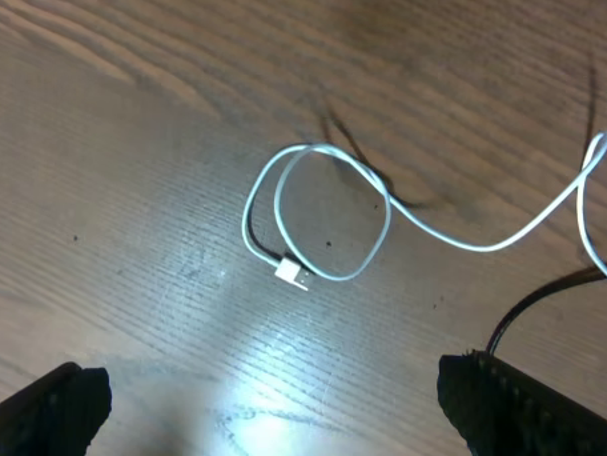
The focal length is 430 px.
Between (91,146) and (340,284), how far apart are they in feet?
0.636

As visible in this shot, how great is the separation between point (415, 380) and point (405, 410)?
1.01 inches

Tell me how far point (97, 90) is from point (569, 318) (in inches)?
13.54

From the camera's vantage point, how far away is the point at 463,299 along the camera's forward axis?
0.297 metres

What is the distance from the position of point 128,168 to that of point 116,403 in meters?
0.190

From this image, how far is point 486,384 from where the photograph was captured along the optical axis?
81 mm

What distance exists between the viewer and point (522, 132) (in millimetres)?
268

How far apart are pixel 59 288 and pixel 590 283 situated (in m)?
0.368

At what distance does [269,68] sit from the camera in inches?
10.44

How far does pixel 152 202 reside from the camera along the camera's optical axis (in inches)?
11.44

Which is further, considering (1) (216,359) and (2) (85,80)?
(1) (216,359)

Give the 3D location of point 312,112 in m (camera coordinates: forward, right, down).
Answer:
(0.271, 0.005, -0.072)

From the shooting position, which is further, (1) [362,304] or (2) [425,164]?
(1) [362,304]

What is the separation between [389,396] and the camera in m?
0.319

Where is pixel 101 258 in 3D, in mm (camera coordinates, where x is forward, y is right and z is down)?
(303, -147, 22)

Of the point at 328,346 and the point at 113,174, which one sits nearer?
the point at 113,174

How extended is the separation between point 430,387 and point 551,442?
0.269 m

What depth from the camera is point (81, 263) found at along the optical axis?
12.01 inches

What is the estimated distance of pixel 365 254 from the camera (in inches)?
11.50

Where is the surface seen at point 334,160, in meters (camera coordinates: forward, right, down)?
(0.277, 0.019, -0.043)

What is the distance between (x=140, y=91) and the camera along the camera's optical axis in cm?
27.2
